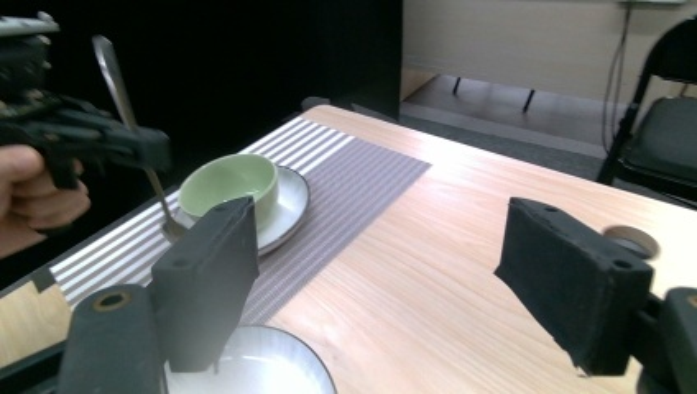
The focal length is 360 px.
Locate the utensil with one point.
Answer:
(115, 82)

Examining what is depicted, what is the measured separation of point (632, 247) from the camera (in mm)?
369

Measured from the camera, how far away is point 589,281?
68 mm

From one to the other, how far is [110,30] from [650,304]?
4.490 feet

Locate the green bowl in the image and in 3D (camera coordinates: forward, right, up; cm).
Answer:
(230,184), at (48.5, -15.8, 1.5)

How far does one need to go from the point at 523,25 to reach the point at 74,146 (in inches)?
61.53

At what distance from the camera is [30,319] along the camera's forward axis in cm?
40.9

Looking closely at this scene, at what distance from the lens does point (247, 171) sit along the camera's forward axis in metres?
0.479

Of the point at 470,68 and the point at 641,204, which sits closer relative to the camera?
the point at 641,204

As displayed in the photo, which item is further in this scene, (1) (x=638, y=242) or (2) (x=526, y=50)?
(2) (x=526, y=50)

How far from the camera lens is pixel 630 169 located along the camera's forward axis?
820mm

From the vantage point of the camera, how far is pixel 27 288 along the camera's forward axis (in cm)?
44.7

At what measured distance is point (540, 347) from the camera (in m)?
0.306

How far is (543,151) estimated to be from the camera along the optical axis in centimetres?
158.0

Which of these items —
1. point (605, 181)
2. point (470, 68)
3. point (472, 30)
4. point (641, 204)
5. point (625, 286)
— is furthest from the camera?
point (470, 68)

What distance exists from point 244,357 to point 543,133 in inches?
68.25

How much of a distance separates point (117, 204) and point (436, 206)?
48.67 inches

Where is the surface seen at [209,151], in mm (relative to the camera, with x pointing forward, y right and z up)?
(1503, -581, 185)

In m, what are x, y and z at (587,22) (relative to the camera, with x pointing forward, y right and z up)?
(1.233, 0.836, 0.605)
